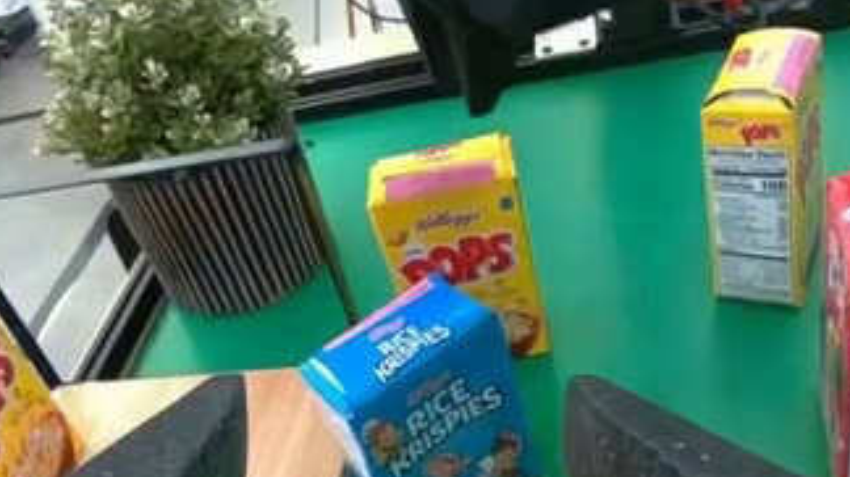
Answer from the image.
Prompt: Please say which is farther from the gripper's fingertips: the yellow box seen at <447, 216> or the potted plant.
Response: potted plant

Prompt: In the wrist camera image, does the blue cereal box seen at <413, 376> need to be moved right or left to be at the potted plant?
Response: left

Prompt: The blue cereal box seen at <413, 376> is the goal; which way does the potted plant move relative to the camera: farther or closer?
Response: closer

Prompt: In the camera image, is the potted plant up or down from the blue cereal box seen at <413, 376>?
Response: up

